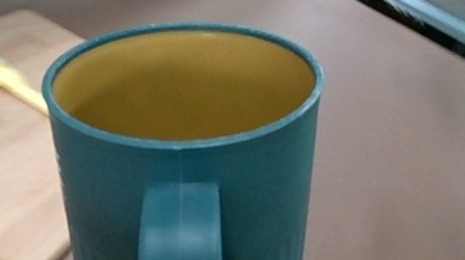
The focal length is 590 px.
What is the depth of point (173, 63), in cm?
20.5
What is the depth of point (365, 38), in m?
1.27
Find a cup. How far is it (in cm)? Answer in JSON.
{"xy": [183, 122], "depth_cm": 21.2}
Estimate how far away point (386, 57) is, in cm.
121.7
